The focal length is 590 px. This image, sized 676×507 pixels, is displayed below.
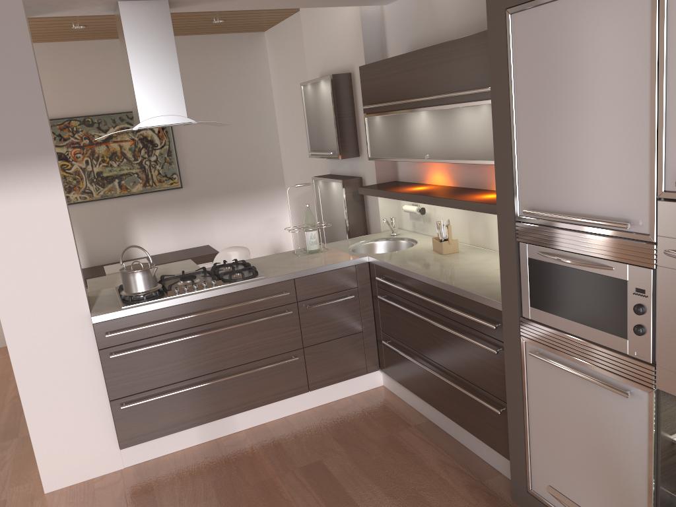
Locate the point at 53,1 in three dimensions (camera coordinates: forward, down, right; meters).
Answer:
(2.79, -1.20, -1.35)

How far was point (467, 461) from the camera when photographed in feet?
9.65

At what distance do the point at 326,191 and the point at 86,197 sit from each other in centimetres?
253

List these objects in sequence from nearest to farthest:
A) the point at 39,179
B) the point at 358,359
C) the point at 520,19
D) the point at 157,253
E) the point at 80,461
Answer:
the point at 520,19
the point at 39,179
the point at 80,461
the point at 358,359
the point at 157,253

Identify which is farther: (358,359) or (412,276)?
(358,359)

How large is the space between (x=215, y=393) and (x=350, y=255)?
1.15 meters

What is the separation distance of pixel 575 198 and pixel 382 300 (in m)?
1.71

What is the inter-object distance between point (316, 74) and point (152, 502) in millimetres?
3344

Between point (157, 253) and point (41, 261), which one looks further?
point (157, 253)

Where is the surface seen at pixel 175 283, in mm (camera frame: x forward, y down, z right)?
(3278, 168, -911)

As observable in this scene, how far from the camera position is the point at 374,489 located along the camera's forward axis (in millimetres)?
2803

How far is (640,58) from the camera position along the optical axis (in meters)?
1.64

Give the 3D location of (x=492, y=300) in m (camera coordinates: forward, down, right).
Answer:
(2.53, 0.20, 0.67)

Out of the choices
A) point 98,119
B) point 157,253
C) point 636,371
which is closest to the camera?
point 636,371

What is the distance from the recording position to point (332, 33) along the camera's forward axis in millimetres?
4348

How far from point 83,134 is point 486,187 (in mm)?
3998

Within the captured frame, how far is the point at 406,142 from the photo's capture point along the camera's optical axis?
3.39 m

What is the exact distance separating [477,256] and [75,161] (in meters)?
4.06

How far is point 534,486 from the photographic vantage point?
246 cm

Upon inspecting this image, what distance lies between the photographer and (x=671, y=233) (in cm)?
165

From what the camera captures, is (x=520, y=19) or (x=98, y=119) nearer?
(x=520, y=19)

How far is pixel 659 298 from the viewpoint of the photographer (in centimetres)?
173

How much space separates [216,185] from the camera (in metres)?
6.13
